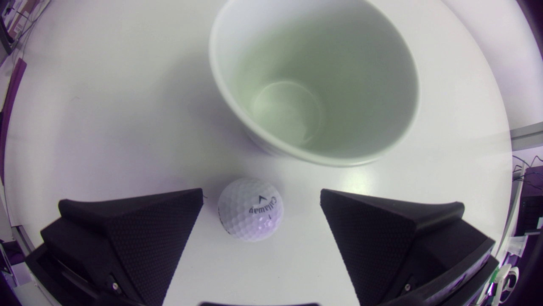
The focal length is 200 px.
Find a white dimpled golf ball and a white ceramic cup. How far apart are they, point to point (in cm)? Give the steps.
White dimpled golf ball: at (249, 199), depth ≈ 10.7 cm
White ceramic cup: at (314, 68), depth ≈ 12.4 cm
Difference across the image ≈ 9.3 cm
Depth difference = 12.4 − 10.7 = 1.7 cm
Total distance = √(difference across the image² + depth difference²) = √(9.3² + 1.7²) = 9.5 cm
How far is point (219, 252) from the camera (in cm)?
13.8
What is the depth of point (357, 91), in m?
0.10
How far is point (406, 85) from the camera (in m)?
0.06
